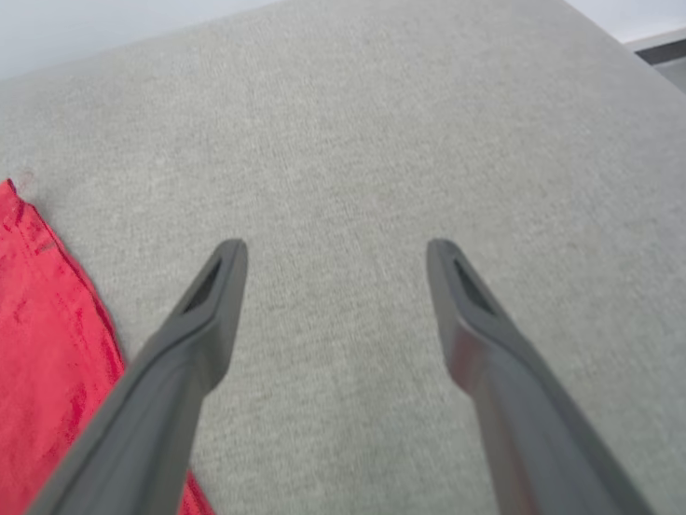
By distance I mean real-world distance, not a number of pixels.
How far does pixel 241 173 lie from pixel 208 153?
0.03m

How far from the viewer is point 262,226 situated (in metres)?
0.24

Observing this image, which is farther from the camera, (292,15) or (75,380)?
(292,15)

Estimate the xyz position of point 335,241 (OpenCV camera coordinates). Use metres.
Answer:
(-0.004, -0.009, 0.228)

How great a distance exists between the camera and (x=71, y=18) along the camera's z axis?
531 mm

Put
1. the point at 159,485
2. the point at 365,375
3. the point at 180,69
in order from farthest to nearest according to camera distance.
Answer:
1. the point at 180,69
2. the point at 365,375
3. the point at 159,485

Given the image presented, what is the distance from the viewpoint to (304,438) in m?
0.18

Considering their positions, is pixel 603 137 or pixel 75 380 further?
pixel 603 137

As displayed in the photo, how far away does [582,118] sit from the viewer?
10.12 inches

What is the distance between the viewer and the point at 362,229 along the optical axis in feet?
0.76

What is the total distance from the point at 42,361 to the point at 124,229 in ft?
0.25

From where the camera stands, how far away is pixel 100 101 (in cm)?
33.2

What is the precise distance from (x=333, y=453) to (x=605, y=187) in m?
0.18

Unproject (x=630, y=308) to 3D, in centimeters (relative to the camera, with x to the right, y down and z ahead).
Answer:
(11.9, 2.1, 19.1)

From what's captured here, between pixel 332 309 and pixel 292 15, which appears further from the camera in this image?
pixel 292 15

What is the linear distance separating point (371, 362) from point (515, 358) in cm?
12.0

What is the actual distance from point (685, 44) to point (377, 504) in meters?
0.93

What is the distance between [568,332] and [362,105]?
178 millimetres

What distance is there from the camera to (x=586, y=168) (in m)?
0.23

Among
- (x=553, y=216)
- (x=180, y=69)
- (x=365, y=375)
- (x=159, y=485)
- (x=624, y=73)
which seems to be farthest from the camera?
(x=180, y=69)

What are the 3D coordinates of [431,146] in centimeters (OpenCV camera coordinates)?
(5.0, -6.4, 25.8)

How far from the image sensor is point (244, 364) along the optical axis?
200mm

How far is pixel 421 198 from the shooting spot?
9.34 inches
